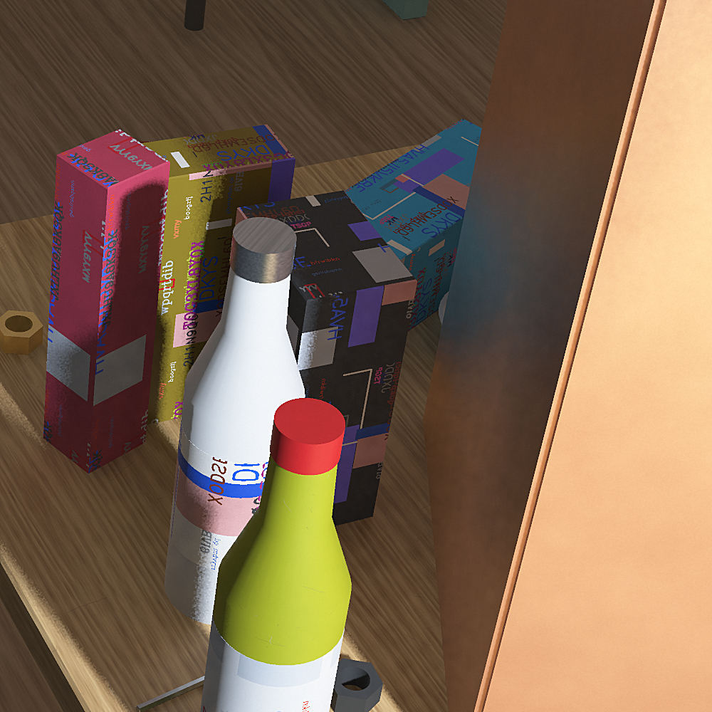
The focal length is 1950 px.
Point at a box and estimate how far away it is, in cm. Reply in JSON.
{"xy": [103, 297], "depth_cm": 103.6}
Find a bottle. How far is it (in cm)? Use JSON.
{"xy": [284, 578], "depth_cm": 83.9}
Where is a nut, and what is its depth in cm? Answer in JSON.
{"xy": [360, 679], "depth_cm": 100.8}
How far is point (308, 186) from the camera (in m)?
1.377
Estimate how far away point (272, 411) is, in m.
0.950
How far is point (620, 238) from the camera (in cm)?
76.2
